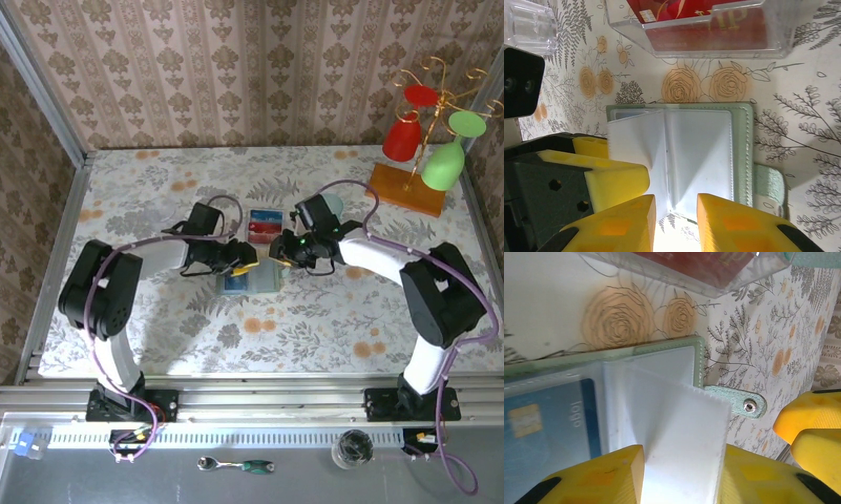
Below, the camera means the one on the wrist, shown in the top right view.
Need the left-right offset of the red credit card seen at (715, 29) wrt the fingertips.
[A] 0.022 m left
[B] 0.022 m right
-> B
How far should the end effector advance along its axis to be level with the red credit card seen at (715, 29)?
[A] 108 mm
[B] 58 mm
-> B
